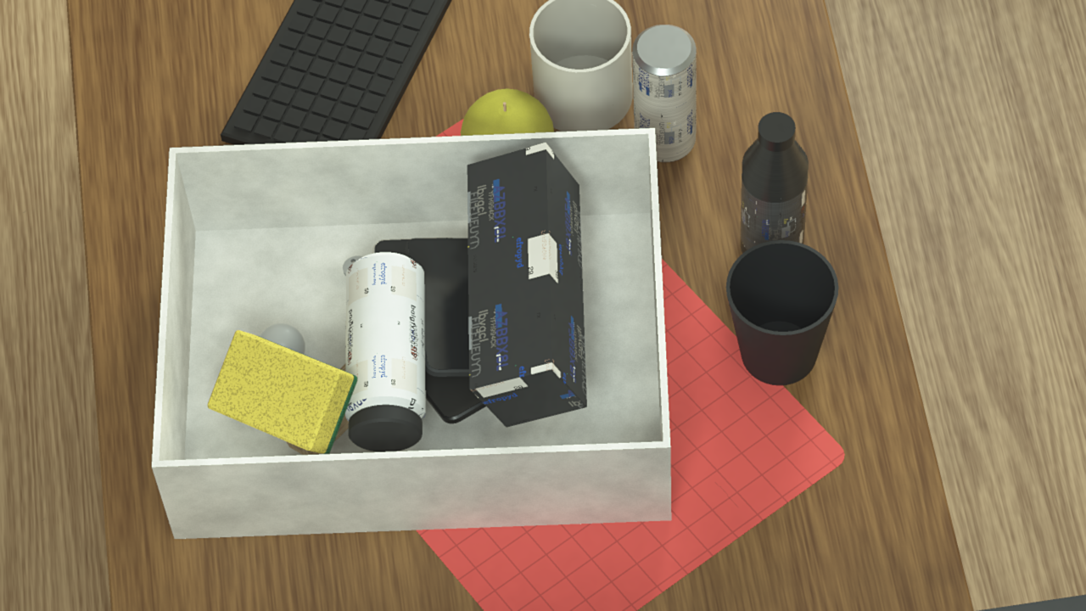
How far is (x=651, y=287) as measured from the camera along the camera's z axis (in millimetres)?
2510

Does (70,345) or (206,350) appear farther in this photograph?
(70,345)

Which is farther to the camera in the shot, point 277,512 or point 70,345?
point 70,345

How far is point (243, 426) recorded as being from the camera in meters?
2.455

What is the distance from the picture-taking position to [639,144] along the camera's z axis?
2.464 metres

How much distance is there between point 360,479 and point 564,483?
16.0 centimetres

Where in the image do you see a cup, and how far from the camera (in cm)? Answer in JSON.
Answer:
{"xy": [780, 309], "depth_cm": 247.4}

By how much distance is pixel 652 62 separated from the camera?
2472 millimetres

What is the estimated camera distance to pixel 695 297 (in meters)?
2.507

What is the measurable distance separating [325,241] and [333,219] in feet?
0.066

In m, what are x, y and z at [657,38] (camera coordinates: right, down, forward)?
(0.096, -0.222, 2.485)

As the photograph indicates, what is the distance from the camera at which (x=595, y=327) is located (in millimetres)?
2491

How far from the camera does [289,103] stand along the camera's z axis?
2.613m

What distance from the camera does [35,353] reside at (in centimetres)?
327.4

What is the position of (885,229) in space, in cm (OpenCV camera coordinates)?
(37.9, -8.4, 331.2)

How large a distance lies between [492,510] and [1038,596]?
2.930 feet

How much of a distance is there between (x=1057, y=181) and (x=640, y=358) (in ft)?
3.316

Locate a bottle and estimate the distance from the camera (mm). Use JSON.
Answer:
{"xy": [774, 184], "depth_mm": 2414}

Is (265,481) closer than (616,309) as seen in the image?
Yes
